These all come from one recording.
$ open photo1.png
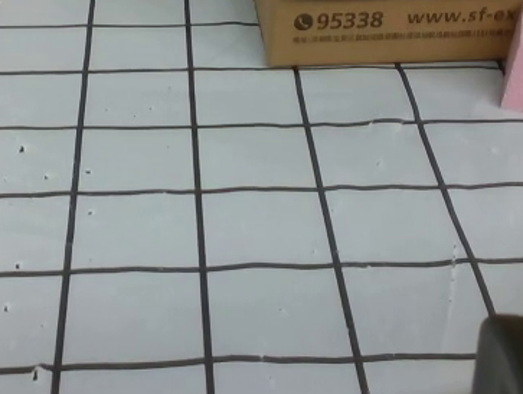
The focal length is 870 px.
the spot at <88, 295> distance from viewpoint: 30 cm
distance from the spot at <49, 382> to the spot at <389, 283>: 12 cm
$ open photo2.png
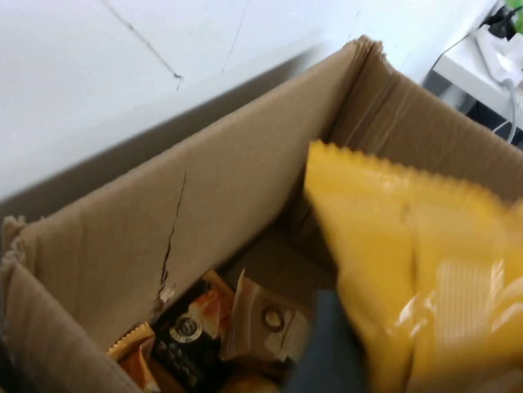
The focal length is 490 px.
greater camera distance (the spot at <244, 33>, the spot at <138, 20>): the spot at <244, 33>
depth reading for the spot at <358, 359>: 8 cm
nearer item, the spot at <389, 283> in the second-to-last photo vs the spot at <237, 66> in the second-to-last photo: the spot at <389, 283> in the second-to-last photo
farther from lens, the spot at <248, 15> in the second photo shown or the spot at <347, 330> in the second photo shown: the spot at <248, 15> in the second photo shown
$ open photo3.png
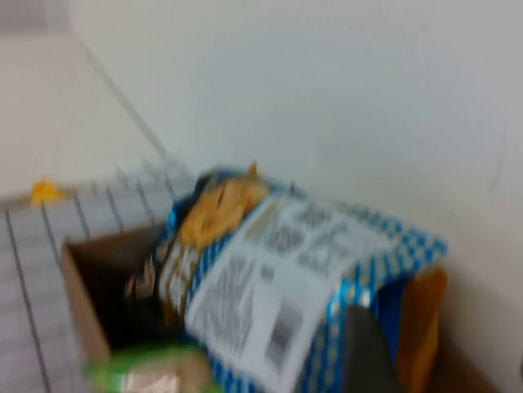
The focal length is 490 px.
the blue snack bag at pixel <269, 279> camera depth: 28 cm
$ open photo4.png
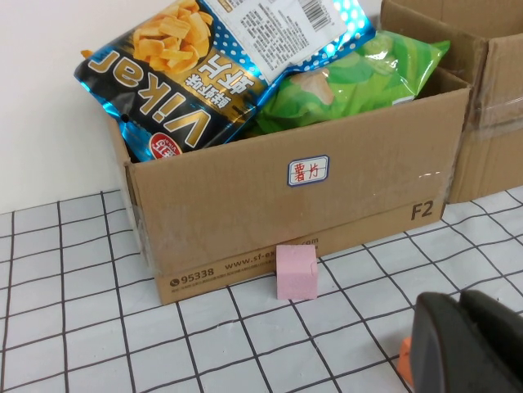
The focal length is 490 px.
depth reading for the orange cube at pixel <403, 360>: 37 cm
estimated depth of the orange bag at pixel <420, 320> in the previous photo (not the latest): 32 cm
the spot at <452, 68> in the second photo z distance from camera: 69 cm
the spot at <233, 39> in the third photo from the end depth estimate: 27 cm
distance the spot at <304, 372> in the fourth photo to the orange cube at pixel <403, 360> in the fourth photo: 7 cm
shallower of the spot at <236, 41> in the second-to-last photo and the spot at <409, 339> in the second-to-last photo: the spot at <409, 339> in the second-to-last photo
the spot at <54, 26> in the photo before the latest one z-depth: 105 cm
